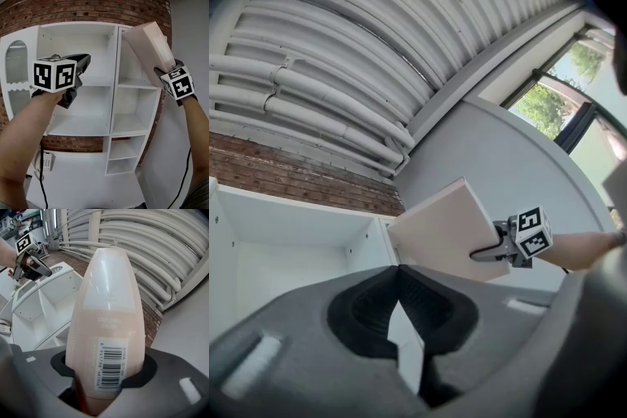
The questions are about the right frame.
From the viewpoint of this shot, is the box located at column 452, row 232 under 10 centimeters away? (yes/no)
no
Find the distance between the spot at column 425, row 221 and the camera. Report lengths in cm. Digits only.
29.1
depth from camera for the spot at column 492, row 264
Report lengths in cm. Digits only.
30.5
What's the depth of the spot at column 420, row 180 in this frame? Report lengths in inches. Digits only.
43.0
